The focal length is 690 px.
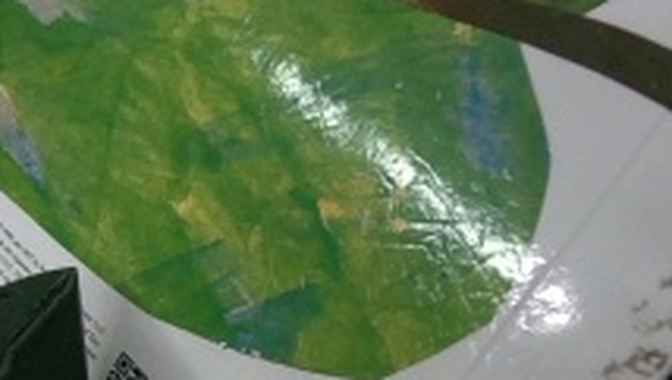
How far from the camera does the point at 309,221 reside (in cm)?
7.8

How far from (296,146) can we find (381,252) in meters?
0.016

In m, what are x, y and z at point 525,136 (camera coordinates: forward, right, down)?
(0.071, 0.019, -0.005)

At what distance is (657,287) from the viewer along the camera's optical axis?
0.212 feet

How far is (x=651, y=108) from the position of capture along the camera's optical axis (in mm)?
67

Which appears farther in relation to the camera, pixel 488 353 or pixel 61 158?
pixel 61 158

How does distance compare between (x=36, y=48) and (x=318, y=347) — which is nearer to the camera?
(x=318, y=347)

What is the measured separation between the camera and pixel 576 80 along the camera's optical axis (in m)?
0.070

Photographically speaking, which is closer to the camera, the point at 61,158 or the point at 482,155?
the point at 482,155

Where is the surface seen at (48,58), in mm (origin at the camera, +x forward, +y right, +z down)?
(99, -42, -19)

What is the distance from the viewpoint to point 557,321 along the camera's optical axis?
0.067m

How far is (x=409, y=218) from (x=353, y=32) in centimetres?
2.3

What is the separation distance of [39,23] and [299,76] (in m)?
0.045

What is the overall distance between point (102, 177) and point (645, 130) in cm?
6.6

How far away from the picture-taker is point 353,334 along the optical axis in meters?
0.074

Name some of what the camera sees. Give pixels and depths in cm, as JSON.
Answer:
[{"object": "book", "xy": [265, 168], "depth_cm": 8.1}]

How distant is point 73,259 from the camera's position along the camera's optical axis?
0.092m

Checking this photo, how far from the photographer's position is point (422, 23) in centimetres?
7.7
